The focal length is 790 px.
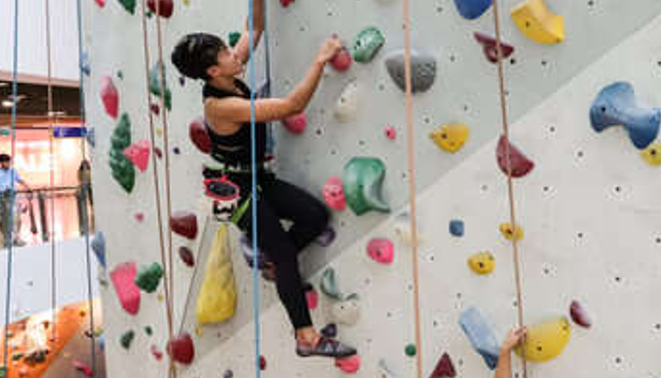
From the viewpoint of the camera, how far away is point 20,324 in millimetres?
10477

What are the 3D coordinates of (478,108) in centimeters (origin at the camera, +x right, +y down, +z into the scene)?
(34, -18, 180)

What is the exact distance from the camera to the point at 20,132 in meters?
15.2

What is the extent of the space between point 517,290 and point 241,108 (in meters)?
0.79

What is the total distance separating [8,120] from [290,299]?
44.4 ft

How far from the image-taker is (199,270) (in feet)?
8.67

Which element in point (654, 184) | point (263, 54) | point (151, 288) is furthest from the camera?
point (151, 288)

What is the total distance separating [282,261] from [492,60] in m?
0.78

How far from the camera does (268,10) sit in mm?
2316

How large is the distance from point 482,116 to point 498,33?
19 centimetres

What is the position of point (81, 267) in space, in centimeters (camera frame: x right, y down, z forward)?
(-268, 86, 887)

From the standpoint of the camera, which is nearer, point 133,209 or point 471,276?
point 471,276

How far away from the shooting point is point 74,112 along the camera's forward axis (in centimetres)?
1529

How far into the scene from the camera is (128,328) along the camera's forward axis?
3036 millimetres

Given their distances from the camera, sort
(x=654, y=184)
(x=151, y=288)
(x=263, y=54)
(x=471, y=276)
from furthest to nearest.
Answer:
1. (x=151, y=288)
2. (x=263, y=54)
3. (x=471, y=276)
4. (x=654, y=184)

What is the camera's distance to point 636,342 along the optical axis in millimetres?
1566

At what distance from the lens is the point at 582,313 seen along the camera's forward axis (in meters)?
1.65

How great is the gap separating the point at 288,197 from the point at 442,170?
1.53 feet

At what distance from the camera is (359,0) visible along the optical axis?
2.06m

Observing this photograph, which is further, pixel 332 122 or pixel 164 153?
pixel 164 153

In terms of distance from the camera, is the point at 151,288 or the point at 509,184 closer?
the point at 509,184

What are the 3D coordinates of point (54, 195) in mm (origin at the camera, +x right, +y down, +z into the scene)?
(-2710, 79, 8150)

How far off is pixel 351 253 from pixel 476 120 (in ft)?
1.79
